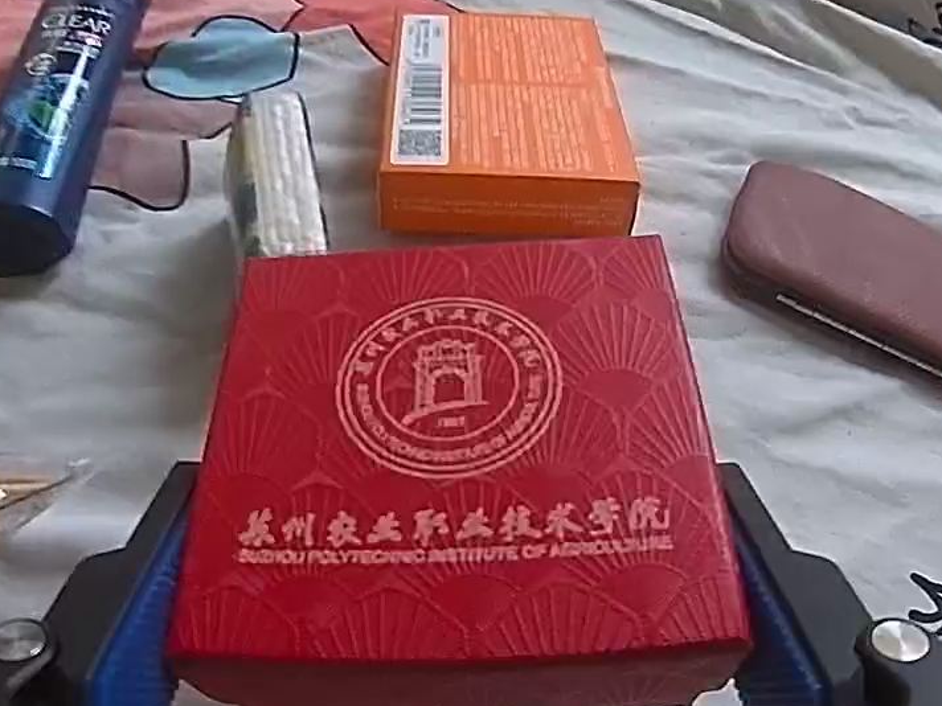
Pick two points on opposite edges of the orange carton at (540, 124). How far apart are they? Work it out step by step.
Actual size ≈ 7.5 cm
Edge pixels: (384, 122), (626, 126)
Size in pixels = √((626 − 384)² + (126 − 122)²) = 242 px
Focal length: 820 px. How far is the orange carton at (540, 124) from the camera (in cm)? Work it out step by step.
Distance from the camera = focal length × actual size / size in pixels = 820 × 7.5 / 242 = 25.4 cm
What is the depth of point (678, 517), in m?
0.09
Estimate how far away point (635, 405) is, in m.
0.10
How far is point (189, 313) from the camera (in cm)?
21.9
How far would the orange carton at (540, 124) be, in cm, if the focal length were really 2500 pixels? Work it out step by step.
Distance from the camera = focal length × actual size / size in pixels = 2500 × 7.5 / 242 = 77.5 cm
